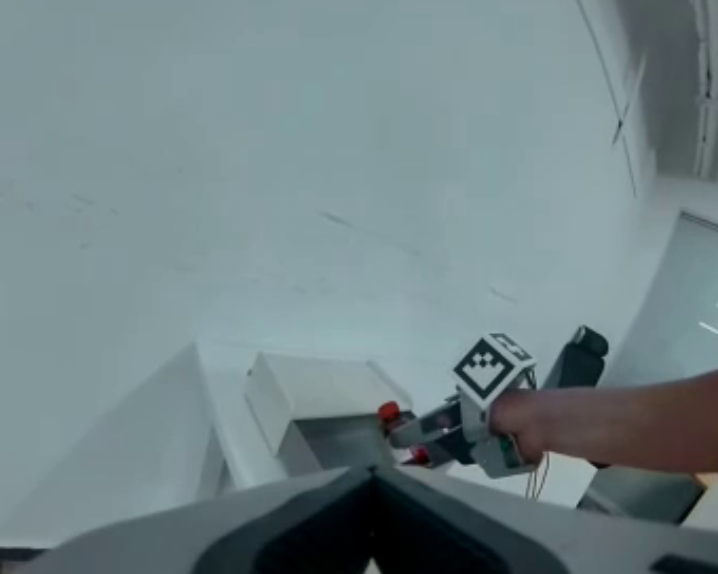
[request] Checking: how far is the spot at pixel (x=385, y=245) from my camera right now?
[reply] 72.1 centimetres
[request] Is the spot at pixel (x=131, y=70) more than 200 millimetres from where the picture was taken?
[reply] yes
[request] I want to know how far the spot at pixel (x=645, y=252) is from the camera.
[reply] 207.5 centimetres
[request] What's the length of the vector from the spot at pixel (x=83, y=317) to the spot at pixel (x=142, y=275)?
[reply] 12.1 centimetres
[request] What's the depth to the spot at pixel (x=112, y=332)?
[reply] 45.7 centimetres
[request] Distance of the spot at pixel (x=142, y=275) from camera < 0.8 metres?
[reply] yes
